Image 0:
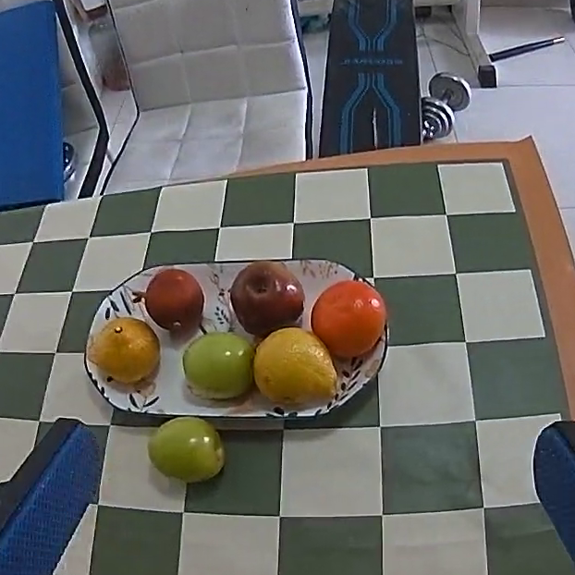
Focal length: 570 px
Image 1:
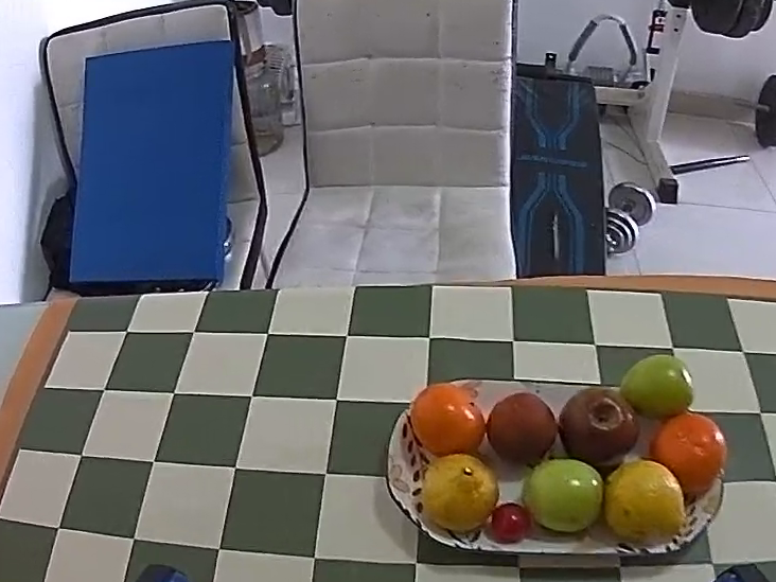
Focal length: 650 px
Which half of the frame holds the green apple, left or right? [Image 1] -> right
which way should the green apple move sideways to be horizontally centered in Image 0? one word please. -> right
